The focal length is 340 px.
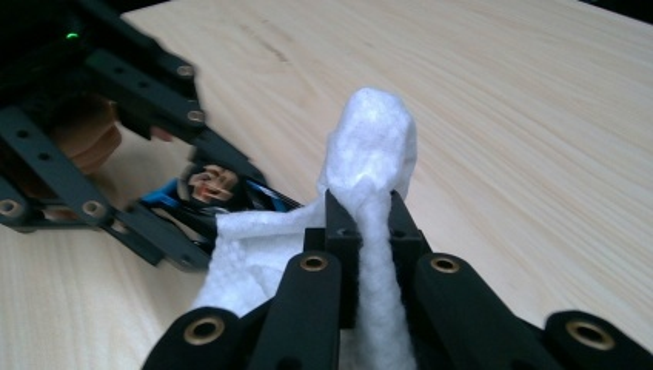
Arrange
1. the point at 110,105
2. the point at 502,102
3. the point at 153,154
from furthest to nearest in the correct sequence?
the point at 502,102
the point at 153,154
the point at 110,105

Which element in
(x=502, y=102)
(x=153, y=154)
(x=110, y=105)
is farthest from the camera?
(x=502, y=102)

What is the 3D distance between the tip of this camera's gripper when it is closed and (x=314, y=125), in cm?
14.9

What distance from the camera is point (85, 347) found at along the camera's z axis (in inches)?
6.13

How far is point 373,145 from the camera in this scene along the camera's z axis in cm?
9.3

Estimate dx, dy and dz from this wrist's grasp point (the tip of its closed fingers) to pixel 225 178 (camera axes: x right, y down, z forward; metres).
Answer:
(-0.049, -0.009, 0.022)

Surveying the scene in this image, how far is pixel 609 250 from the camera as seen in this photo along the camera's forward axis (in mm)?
182

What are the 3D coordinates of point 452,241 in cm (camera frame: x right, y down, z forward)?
(7.1, 3.2, 18.8)

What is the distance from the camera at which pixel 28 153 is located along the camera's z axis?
0.113 metres

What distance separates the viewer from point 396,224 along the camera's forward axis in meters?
0.080

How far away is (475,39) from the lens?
1.076 feet

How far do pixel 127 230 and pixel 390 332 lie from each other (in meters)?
0.106

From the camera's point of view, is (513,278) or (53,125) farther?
(513,278)

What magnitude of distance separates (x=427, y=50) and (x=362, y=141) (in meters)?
0.267

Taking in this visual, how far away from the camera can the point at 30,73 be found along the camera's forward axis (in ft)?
0.386

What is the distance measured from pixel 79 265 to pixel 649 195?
337 millimetres

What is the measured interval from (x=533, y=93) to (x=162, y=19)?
381 mm

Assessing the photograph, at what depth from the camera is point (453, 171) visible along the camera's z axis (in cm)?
22.0

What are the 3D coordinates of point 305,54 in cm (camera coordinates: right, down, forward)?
(-1.9, -12.3, 31.6)

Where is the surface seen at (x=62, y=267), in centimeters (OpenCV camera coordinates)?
(-14.4, 4.5, 18.1)

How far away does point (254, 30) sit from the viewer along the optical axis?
34.9cm

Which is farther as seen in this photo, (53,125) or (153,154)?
(153,154)

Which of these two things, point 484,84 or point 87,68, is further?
point 484,84

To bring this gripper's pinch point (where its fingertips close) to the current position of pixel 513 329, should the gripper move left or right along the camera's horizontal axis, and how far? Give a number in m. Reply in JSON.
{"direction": "right", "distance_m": 0.019}

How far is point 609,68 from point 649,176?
13.0cm

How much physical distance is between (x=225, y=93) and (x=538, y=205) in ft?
0.799

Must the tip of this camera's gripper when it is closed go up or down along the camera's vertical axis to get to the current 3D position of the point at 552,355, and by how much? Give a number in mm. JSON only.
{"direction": "down", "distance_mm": 20}
